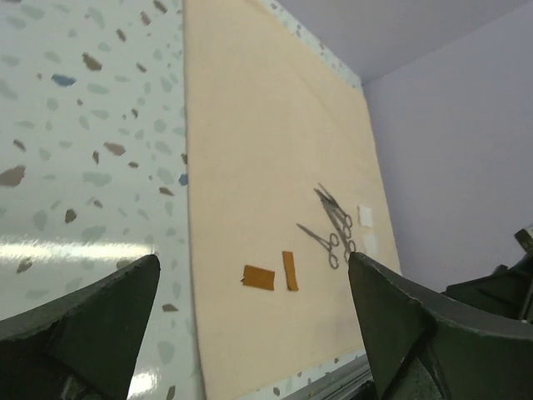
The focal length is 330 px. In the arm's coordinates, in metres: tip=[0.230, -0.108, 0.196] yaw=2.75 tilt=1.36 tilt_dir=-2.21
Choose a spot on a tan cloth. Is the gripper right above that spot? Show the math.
Tan cloth: pixel (278, 127)
Where the gripper would land: (88, 293)
Error right in the picture ≈ 0.239 m
Error up in the picture ≈ 0.293 m
Picture right, in the arm's axes = (cos(yaw), sin(yaw)) = (cos(2.75), sin(2.75)) = (-0.924, 0.382)
Picture up, in the arm's axes = (-sin(yaw), cos(yaw)) = (-0.382, -0.924)
Move = error right × picture right + error up × picture up = 0.239 × (-0.924, 0.382) + 0.293 × (-0.382, -0.924) = (-0.333, -0.179) m
Target = tip + move = (0.230, -0.108) + (-0.333, -0.179) = (-0.103, -0.287) m
Distance to move = √((-0.333)² + (-0.179)²) = 0.378 m
Lined up (within 0.02 m)? 0.378 ≥ 0.02, so no
